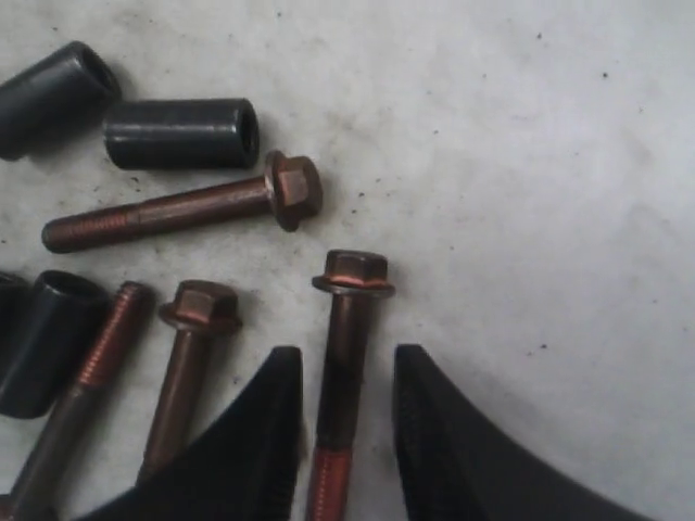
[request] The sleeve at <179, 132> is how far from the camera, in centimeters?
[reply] About 12.7 centimeters from the camera.
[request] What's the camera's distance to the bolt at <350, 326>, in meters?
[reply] It's 0.125 meters away.
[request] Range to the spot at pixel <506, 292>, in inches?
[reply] That's 5.2 inches.
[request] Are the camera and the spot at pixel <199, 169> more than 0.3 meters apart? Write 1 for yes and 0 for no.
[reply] 0
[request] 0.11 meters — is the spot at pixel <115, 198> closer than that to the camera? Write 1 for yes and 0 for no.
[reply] 0
